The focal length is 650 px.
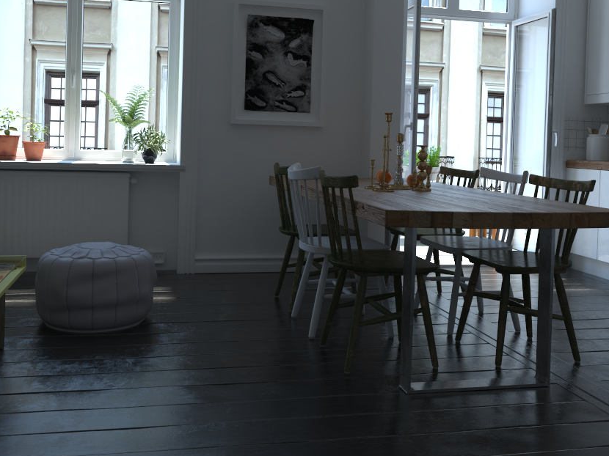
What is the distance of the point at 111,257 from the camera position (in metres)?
3.19

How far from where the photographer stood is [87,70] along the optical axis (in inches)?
186

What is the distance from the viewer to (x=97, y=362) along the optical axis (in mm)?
2777

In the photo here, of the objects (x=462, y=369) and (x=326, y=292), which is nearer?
(x=462, y=369)

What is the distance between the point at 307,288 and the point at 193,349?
137 cm

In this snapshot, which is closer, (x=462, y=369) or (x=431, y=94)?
(x=462, y=369)

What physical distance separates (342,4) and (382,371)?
9.51ft

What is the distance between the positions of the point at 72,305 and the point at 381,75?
8.76 feet

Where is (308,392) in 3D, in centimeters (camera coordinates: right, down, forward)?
(1, 62, 256)

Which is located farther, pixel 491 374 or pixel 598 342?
pixel 598 342

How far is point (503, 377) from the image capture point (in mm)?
2811

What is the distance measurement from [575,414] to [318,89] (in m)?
2.93

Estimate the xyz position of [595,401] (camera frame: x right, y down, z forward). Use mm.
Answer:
(1102, 651, 2588)

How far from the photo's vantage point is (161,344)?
3039 mm

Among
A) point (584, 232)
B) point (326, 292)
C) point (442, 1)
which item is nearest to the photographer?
point (326, 292)

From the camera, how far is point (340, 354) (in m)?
3.01

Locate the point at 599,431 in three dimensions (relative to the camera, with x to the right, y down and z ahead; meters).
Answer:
(1.00, 0.68, 2.33)

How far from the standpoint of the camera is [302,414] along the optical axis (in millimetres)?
2351

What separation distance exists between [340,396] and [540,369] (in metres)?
0.86

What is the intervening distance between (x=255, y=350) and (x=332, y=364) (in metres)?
0.37

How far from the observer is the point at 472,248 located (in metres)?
3.35

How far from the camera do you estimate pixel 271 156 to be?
4676mm

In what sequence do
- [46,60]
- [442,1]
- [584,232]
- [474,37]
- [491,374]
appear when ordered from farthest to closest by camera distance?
[442,1] → [474,37] → [584,232] → [46,60] → [491,374]
